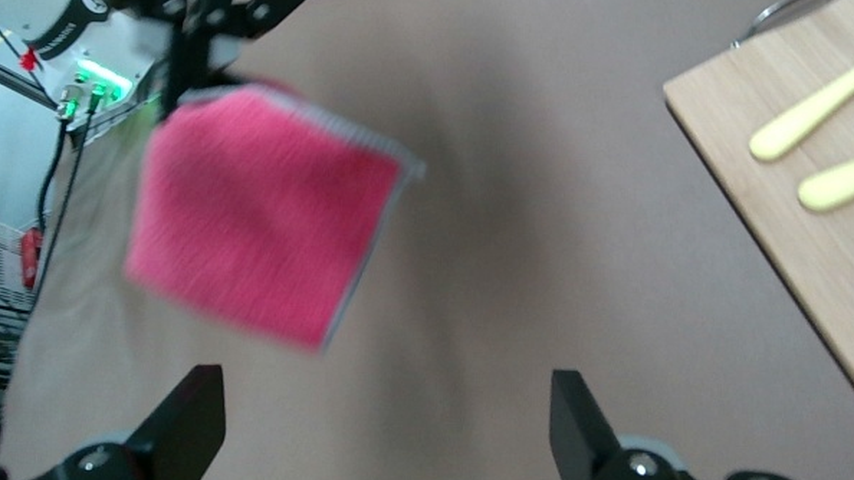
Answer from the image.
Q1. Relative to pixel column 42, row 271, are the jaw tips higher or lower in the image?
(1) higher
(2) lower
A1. 2

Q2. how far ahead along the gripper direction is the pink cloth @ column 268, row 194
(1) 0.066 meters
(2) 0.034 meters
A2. 1

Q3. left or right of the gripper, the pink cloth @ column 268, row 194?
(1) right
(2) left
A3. 2

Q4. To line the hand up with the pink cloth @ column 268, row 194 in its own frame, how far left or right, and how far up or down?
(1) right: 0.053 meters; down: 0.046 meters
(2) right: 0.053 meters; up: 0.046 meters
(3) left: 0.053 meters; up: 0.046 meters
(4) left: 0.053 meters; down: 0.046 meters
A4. 3

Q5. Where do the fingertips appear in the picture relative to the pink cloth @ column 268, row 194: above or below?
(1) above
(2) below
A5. 2

